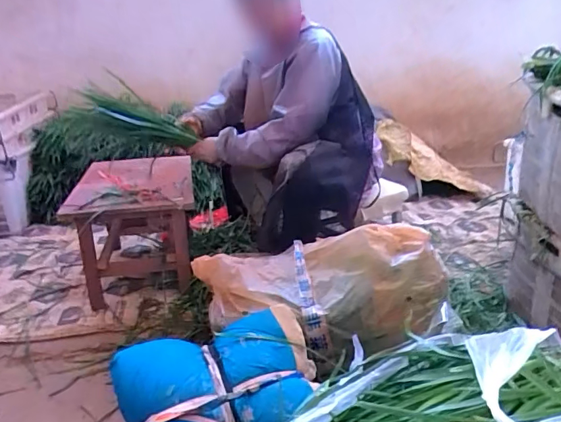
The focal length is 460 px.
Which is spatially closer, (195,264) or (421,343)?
(421,343)

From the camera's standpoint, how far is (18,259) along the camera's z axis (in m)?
1.61

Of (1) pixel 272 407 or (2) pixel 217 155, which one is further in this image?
(2) pixel 217 155

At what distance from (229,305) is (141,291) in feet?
1.43

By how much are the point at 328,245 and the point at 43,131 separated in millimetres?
1366

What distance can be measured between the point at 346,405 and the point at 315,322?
1.052ft

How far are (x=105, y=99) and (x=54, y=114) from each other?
934 mm

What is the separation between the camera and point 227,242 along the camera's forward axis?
1.48 metres

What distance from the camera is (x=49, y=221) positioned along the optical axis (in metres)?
1.81

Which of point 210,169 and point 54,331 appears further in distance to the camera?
point 210,169

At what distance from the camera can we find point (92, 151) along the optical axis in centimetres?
171.6

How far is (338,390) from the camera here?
25.20 inches

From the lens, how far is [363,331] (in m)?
1.01

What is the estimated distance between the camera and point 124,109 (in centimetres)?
124.2

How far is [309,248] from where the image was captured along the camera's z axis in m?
1.15

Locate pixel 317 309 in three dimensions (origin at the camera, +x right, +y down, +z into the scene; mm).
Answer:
(80, 211, 993)

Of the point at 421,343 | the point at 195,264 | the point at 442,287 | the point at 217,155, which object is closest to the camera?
the point at 421,343

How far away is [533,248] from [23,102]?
1.96 metres

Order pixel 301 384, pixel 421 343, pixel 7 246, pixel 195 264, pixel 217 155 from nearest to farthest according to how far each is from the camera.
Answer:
1. pixel 421 343
2. pixel 301 384
3. pixel 195 264
4. pixel 217 155
5. pixel 7 246

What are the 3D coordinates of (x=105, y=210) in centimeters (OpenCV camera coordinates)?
(-47.7, -0.1, 126.2)

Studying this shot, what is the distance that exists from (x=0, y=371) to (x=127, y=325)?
0.32 meters

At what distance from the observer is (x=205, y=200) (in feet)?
6.20

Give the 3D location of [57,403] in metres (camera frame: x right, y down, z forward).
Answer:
(-0.538, 0.465, 1.120)
